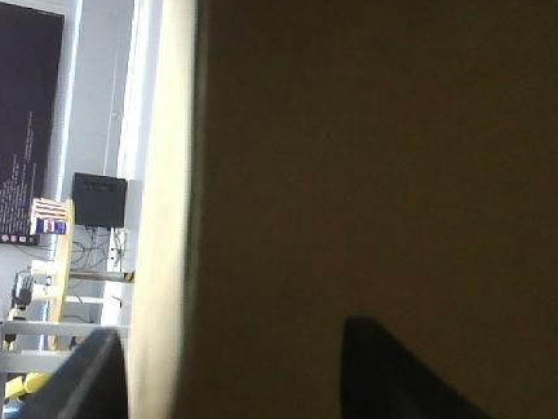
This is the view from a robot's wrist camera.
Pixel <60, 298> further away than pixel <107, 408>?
Yes
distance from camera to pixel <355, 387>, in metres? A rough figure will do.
About 0.1 m
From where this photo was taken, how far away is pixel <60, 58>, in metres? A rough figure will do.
About 5.5 m
